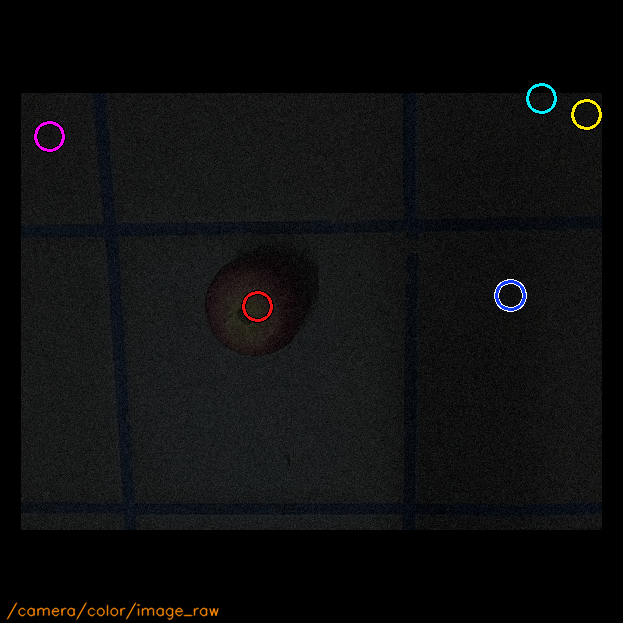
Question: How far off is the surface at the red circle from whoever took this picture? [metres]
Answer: About 0.462 m.

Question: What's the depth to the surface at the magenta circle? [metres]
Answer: About 0.512 m.

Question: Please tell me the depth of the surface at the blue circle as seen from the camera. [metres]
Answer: About 0.512 m.

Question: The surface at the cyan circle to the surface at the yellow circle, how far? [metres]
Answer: About 0.036 m.

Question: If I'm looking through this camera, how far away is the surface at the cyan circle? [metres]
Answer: About 0.485 m.

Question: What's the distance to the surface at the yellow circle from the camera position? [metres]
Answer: About 0.484 m.

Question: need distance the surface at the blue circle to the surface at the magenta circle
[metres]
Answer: About 0.385 m.

